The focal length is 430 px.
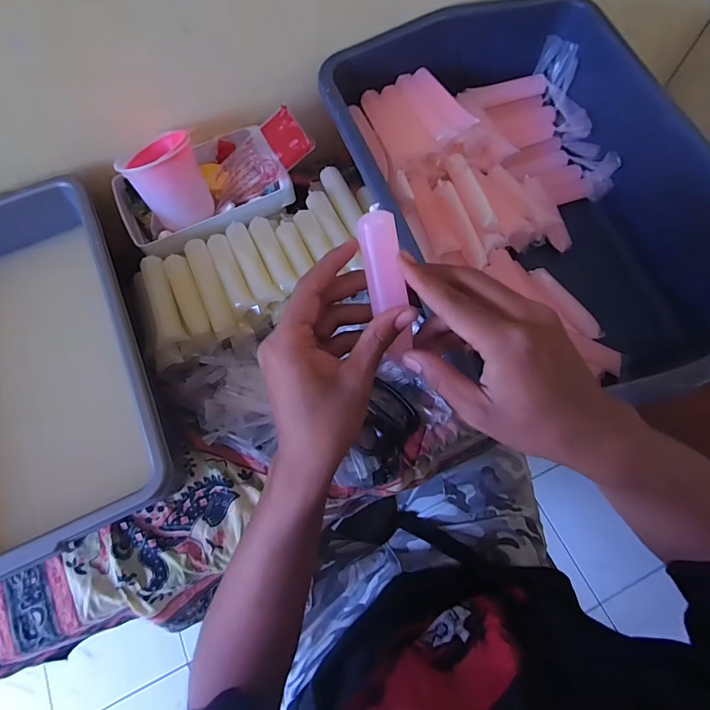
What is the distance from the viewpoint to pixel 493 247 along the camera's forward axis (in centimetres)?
53.5

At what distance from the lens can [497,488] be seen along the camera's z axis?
576 mm

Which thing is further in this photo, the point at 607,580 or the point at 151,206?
the point at 607,580

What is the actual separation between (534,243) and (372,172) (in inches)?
9.69

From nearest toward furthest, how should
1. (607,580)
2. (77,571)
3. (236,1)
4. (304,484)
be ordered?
(304,484) < (77,571) < (236,1) < (607,580)

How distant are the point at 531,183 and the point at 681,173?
16.1cm

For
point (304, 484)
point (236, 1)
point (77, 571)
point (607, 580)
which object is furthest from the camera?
point (607, 580)

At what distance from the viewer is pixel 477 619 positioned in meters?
0.368

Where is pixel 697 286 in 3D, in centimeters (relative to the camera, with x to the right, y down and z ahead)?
(37.5, -7.5, 47.4)

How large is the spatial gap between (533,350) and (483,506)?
37.8 cm

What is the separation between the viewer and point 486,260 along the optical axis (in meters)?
0.517

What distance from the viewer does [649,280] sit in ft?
1.762

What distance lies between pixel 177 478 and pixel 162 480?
0.382ft

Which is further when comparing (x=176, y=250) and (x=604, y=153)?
(x=604, y=153)

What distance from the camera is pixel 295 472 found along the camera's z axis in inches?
11.34

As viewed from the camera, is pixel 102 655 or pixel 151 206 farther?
pixel 102 655

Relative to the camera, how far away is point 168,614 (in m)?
0.470

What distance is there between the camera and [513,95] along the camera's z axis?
2.065 ft

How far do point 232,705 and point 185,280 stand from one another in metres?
0.393

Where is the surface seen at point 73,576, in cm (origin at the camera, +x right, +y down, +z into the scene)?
(-29.0, 22.8, 44.5)

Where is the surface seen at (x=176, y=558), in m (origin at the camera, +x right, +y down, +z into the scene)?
(-0.184, 0.210, 0.447)

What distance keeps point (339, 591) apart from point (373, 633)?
74mm

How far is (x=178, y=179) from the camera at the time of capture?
474 millimetres
